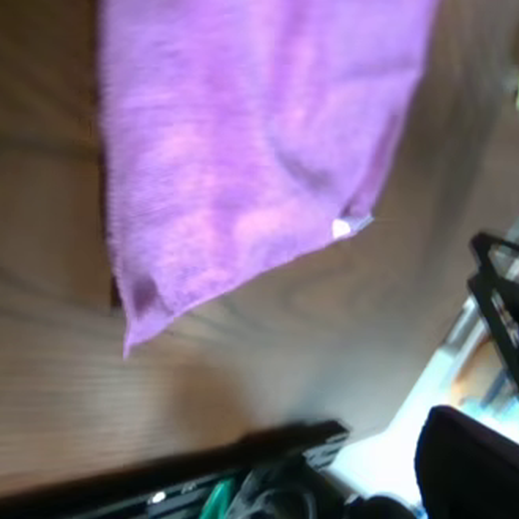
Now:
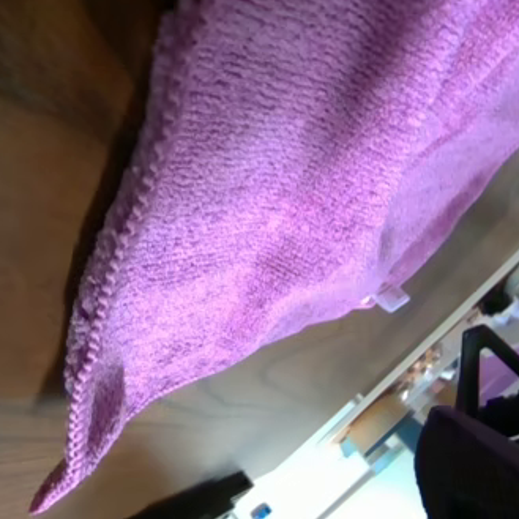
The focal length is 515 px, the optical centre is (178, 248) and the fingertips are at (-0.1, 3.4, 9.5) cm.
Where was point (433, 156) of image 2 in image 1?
[323, 115]
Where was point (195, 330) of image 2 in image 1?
[194, 257]
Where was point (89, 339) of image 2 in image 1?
[116, 260]
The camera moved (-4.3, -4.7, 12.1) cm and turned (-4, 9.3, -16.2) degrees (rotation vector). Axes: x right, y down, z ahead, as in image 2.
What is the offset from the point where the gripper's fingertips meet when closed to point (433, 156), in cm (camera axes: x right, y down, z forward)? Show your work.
Match in image 1: (323, 115)
Lens distortion: small
Corrected for the turn = (323, 115) rotated by (4, -9.3, 16.2) degrees = (274, 116)
Shift in x = 274 - 433 = -159 px
Pixels from centre = 274 - 178 = 96 px
Depth = (focal length · move right - pixels from centre · move ahead) / shift = (515 · (-4.3) - 96 · 12.1) / (-159) = (-2214.5 - 1161.6) / (-159) = -3376.1 / (-159) = 21.2 cm
Right of the camera = (x - centre x) · depth / focal length = (433 - 178) · 21.2 / 515 = 10.5 cm
Down from the camera = (y - centre y) · depth / focal length = (156 - 248) · 21.2 / 515 = -3.8 cm
Offset = (right, down, depth) - fingertips = (10.5, -3.8, 21.2) - (-0.1, 3.4, 9.5) = (10.6, -7.2, 11.7) cm
Would the fingertips close on that exact spot? no
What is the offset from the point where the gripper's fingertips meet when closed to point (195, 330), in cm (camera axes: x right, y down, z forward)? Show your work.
Match in image 1: (194, 257)
Lens distortion: small
Corrected for the turn = (194, 257) rotated by (4, -9.3, 16.2) degrees = (113, 214)
Shift in y = 214 - 330 = -116 px
Pixels from centre = 214 - 248 = -34 px
Depth = (focal length · move down - pixels from centre · move ahead) / shift = (515 · (-4.7) - (-34) · 12.1) / (-116) = (-2420.5 - (-411.4)) / (-116) = -2009.1 / (-116) = 17.3 cm
Right of the camera = (x - centre x) · depth / focal length = (195 - 178) · 17.3 / 515 = 0.6 cm
Down from the camera = (y - centre y) · depth / focal length = (330 - 248) · 17.3 / 515 = 2.8 cm
Offset = (right, down, depth) - fingertips = (0.6, 2.8, 17.3) - (-0.1, 3.4, 9.5) = (0.7, -0.6, 7.8) cm
Would the fingertips close on that exact spot? no
